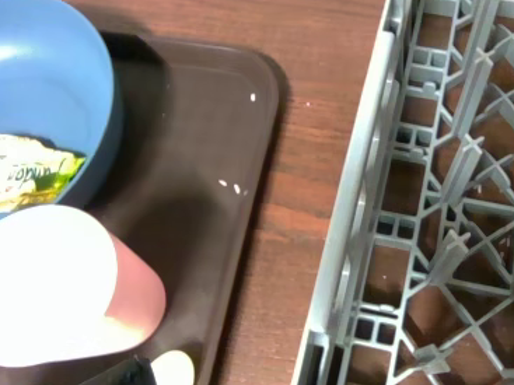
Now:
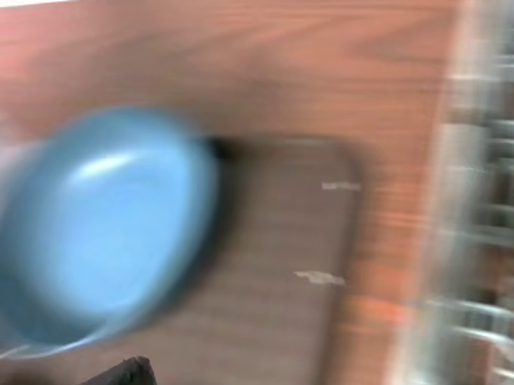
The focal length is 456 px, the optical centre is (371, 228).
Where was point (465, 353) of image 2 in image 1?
[369, 256]
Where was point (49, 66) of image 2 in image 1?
out of view
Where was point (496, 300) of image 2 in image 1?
[398, 210]
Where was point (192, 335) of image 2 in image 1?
hidden
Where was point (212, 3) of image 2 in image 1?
out of view
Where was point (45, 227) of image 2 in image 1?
out of view
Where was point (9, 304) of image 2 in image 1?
out of view
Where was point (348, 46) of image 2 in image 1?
out of view
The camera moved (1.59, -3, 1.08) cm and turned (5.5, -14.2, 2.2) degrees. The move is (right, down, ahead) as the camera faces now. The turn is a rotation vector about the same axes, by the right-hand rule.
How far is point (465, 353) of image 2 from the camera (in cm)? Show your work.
In image 1: (369, 256)
Lens distortion: small
Without the rotation = (369, 256) rotated by (-5.5, 14.2, -2.2) degrees = (487, 300)
Parallax in y = 300 - 353 = -53 px
Pixels from centre = 300 - 228 = 72 px
Depth = (focal length × move down - pixels from centre × move ahead) / parallax = (456 × (-3) - 72 × 1.08) / (-53) = (-1368 - 77.76) / (-53) = -1445.76 / (-53) = 27.3 cm
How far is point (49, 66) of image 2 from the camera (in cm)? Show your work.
In image 1: out of view, so can't triangulate
Estimated depth ≈ 51.6 cm
